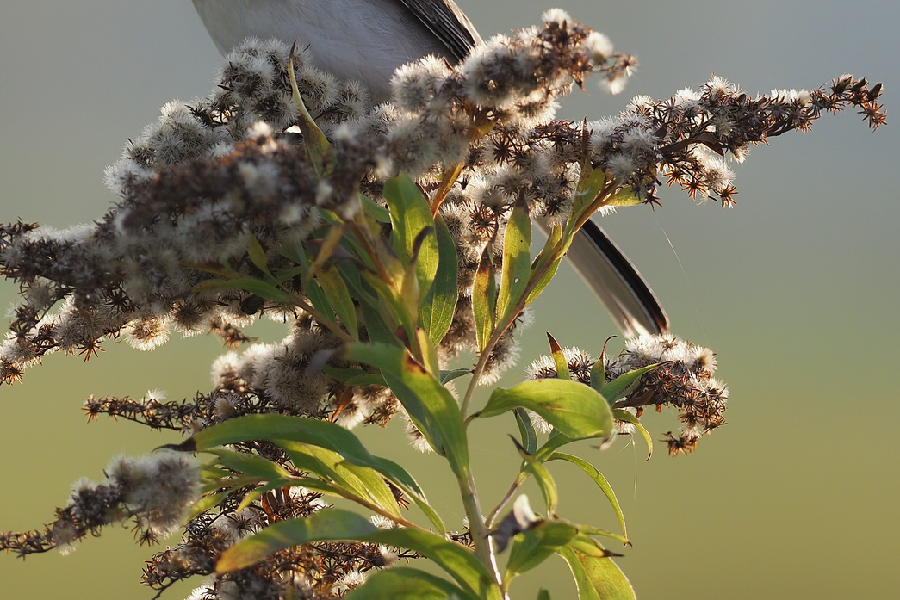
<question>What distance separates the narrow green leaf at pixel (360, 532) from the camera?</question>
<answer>298 mm</answer>
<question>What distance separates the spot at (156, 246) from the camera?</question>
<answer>307 mm</answer>
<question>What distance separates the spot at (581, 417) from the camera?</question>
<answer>303 mm</answer>
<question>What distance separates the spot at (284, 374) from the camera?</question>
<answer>343 mm</answer>
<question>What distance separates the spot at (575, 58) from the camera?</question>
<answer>312 mm</answer>
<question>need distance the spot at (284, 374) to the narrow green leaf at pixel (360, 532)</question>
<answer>55 mm</answer>
